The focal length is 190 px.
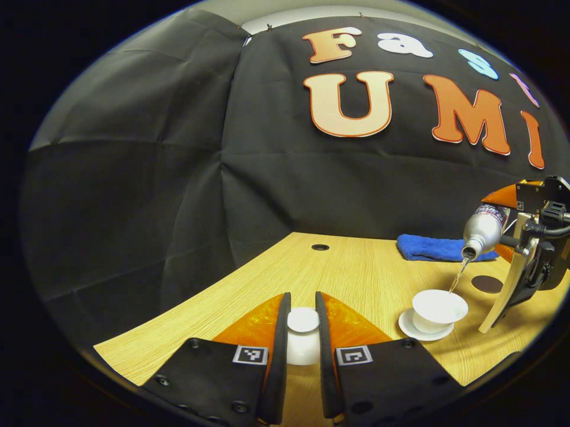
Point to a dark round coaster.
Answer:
(487, 284)

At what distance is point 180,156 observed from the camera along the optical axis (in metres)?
0.481

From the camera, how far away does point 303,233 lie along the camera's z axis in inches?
28.23

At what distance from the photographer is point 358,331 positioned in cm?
7.9

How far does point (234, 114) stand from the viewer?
0.638m

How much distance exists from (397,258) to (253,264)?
396mm

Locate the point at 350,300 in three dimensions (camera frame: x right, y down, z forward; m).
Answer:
(0.114, 0.175, 0.290)

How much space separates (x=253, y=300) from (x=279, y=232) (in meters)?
0.440

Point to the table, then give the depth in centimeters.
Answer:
[346,273], 40.3 centimeters

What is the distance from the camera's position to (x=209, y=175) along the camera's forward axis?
614 mm

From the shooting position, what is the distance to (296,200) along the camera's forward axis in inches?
26.46

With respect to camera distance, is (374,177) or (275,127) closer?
(374,177)

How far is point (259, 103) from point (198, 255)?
66.7 cm

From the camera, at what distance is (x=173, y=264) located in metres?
0.475

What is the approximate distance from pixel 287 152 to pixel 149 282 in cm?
64.2

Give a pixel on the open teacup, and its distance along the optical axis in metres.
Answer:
(439, 308), 0.152 metres

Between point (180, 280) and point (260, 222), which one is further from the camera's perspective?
point (260, 222)

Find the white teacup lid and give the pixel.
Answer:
(303, 320)

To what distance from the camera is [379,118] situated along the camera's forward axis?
498 millimetres

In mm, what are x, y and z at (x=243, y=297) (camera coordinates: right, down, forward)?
(-75, 163, 293)

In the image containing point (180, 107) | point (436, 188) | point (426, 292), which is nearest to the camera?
point (426, 292)
